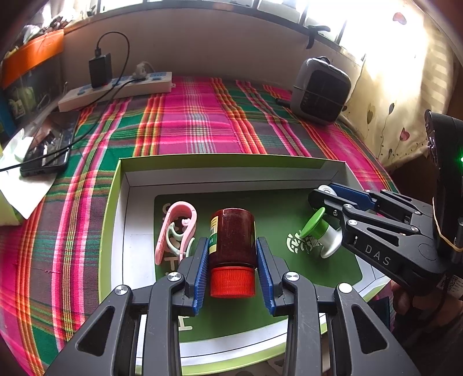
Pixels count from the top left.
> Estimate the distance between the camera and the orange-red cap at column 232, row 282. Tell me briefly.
It's 3.6 inches away.
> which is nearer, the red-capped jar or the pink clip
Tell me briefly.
The closer one is the red-capped jar.
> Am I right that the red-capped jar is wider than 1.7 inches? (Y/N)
N
